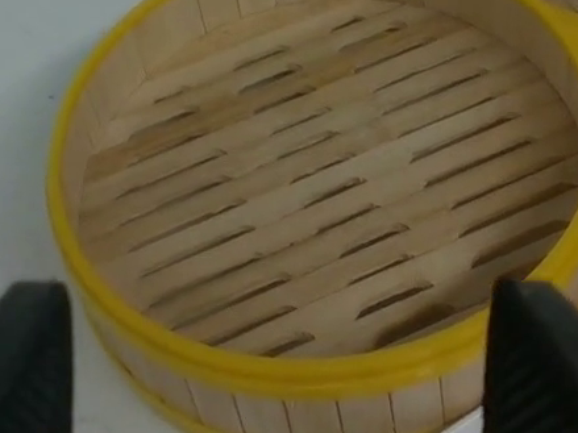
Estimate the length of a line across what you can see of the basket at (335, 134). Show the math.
Physical size: about 22.8 cm
Edge pixels: (123, 370), (532, 2)
Size in the image = sqrt((532 - 123)^2 + (370 - 2)^2) = 550 px
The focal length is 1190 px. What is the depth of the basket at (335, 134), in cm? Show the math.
Distance from the camera = focal length * physical size / size in the image = 1190 * 22.8 / 550 = 49.3 cm
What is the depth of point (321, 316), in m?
0.460
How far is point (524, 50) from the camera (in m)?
0.523
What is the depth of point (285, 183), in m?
0.505
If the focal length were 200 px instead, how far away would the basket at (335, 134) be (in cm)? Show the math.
Distance from the camera = focal length * physical size / size in the image = 200 * 22.8 / 550 = 8.3 cm
